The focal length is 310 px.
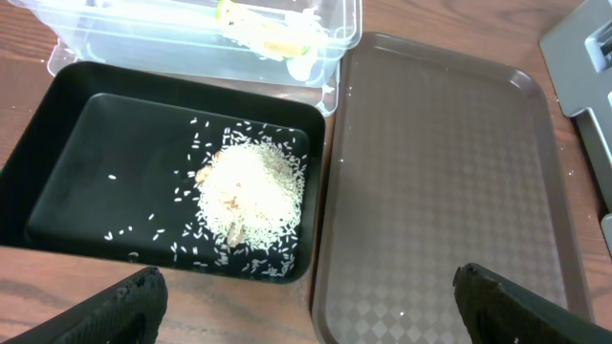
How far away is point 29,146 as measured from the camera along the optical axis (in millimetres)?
275

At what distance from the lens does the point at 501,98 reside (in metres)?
0.443

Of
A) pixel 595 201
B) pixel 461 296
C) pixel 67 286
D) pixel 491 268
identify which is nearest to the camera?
pixel 461 296

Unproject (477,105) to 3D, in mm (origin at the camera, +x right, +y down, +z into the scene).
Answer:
(236, -93, 430)

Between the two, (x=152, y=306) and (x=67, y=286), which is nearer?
(x=152, y=306)

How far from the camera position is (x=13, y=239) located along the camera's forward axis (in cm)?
26.6

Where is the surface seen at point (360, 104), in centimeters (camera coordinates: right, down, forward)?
(6.6, -8.7, 39.6)

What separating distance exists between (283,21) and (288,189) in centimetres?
22.3

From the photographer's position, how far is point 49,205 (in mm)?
289

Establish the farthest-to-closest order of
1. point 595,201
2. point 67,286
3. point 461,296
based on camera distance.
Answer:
point 595,201 > point 67,286 > point 461,296

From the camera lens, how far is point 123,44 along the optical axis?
0.327m

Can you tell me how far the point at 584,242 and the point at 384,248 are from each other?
0.261 metres

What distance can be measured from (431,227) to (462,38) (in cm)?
31.8

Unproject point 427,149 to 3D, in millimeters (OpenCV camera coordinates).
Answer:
(149, -29, 388)

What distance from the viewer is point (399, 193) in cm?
35.7

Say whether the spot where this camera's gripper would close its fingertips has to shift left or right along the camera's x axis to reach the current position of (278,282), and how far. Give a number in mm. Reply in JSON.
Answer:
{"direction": "left", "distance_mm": 26}

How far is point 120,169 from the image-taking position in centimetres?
31.3

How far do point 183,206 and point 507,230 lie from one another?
1.195 feet

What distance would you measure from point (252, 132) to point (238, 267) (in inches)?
5.86

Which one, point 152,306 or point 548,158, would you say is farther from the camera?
point 548,158

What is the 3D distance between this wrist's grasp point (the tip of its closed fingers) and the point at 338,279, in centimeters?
22.7

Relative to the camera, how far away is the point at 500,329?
0.071m

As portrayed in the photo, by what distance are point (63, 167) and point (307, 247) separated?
0.834 ft

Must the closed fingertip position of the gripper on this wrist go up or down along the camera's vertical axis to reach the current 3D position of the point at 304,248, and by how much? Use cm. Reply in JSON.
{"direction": "down", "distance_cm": 4.2}

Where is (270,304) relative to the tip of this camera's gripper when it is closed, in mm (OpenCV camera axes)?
(-35, 91, 197)

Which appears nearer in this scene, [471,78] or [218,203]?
[218,203]

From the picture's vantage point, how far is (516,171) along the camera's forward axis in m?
0.398
